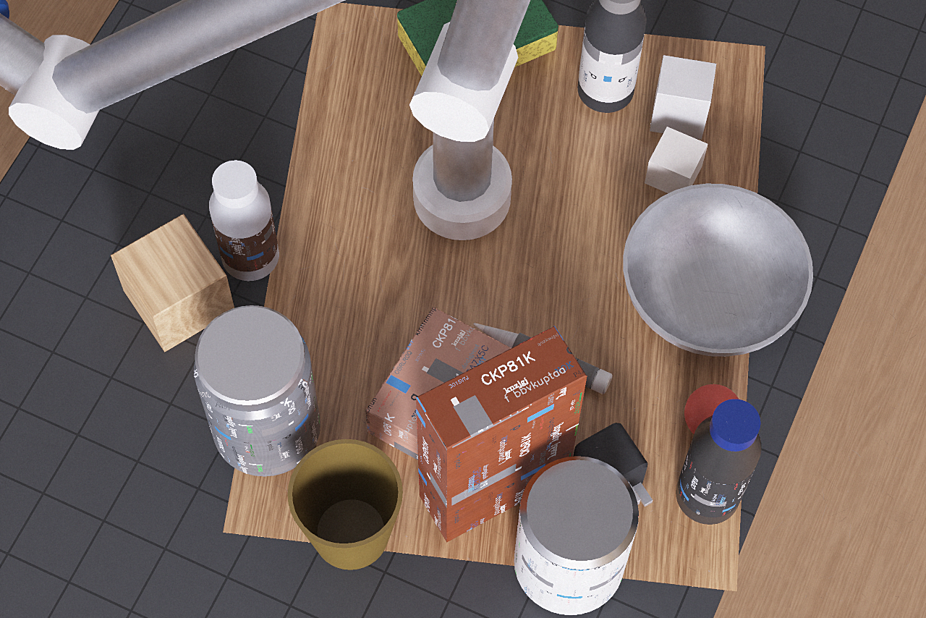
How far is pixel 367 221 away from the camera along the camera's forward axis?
132.8cm

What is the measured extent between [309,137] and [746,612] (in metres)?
1.059

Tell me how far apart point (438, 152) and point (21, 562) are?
0.397 m

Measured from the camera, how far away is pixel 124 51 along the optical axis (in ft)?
3.899

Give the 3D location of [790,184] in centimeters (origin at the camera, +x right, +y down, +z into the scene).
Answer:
(24.4, -9.3, 134.5)

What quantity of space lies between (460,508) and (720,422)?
18.0cm

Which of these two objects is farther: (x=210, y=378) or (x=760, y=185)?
(x=760, y=185)

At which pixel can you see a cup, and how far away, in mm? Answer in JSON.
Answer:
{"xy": [346, 501], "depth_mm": 1231}

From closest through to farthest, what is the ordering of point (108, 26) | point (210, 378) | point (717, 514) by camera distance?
point (210, 378), point (717, 514), point (108, 26)

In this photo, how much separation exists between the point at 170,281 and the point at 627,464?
0.337 metres

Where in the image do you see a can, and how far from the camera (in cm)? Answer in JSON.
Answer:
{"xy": [574, 535], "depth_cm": 111.1}

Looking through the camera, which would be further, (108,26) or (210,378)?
(108,26)

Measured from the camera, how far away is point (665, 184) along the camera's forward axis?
133.1cm

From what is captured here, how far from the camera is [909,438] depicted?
2274 millimetres

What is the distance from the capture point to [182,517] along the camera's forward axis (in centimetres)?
122.9

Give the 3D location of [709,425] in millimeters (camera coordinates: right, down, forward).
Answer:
(156, 73, 1139)

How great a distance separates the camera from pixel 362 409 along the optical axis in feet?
4.147

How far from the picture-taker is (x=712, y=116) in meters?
1.370

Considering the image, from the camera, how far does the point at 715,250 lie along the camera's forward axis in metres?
1.316
